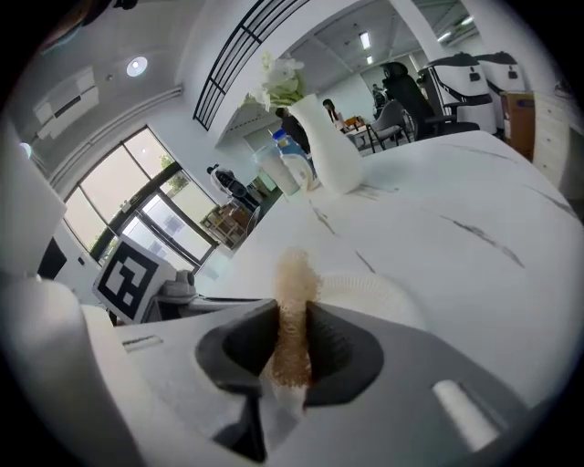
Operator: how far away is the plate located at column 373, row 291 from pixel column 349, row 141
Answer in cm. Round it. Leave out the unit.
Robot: 25
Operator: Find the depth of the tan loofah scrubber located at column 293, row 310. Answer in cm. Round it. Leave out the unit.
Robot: 9
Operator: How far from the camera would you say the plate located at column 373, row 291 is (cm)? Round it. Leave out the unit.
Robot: 12
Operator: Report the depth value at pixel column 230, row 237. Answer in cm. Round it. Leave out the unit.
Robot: 282
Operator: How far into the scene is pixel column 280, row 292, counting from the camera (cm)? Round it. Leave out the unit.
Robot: 9
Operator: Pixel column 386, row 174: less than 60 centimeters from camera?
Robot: Yep.
